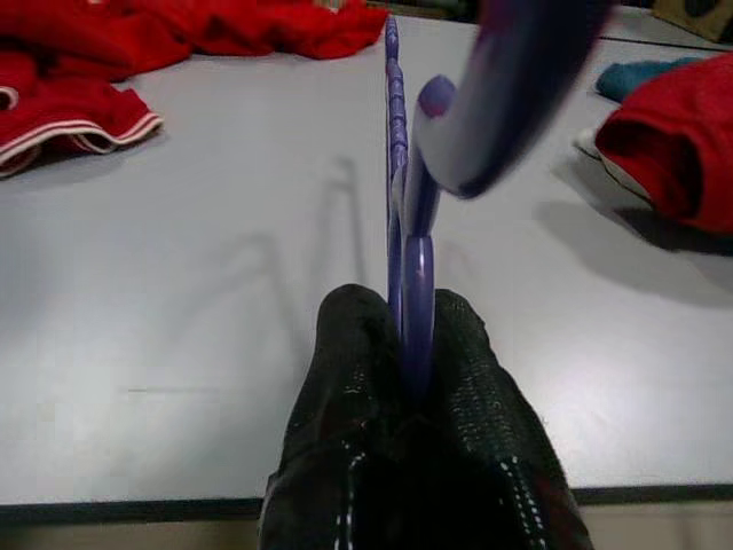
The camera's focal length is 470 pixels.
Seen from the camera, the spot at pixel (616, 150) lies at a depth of 311 millimetres.
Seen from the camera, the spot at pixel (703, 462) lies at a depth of 185 millimetres.
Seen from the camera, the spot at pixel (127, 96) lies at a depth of 319 millimetres.
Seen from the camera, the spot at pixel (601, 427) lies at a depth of 189 millimetres.
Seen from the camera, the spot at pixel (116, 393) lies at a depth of 174 millimetres.
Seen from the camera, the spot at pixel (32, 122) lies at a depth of 272 millimetres.
